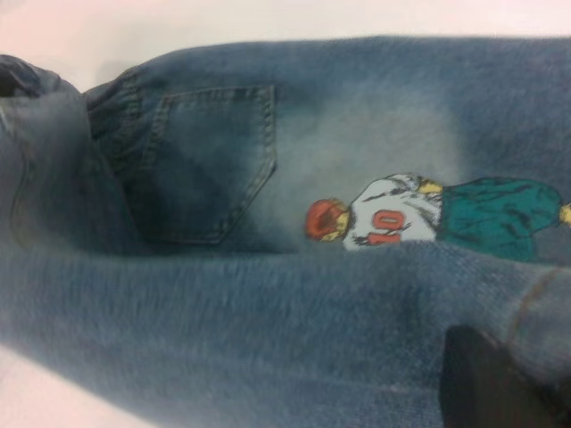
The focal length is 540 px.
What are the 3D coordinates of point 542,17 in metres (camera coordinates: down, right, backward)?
(-0.122, 0.157, -0.329)

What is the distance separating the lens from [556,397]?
0.309 feet

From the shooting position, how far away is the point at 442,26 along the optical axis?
369 mm

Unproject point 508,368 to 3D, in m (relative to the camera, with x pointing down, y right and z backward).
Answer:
(0.028, 0.043, -0.104)

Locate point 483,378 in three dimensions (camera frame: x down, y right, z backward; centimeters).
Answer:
(2.9, 3.7, -10.1)

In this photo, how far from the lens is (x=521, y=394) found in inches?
3.74

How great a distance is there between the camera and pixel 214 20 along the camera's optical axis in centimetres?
51.6

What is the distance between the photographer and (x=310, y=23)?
0.444m

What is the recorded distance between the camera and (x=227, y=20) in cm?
50.7

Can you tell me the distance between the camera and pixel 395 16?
396mm

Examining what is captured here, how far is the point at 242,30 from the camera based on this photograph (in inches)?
19.39

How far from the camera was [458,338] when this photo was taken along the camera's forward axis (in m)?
0.119
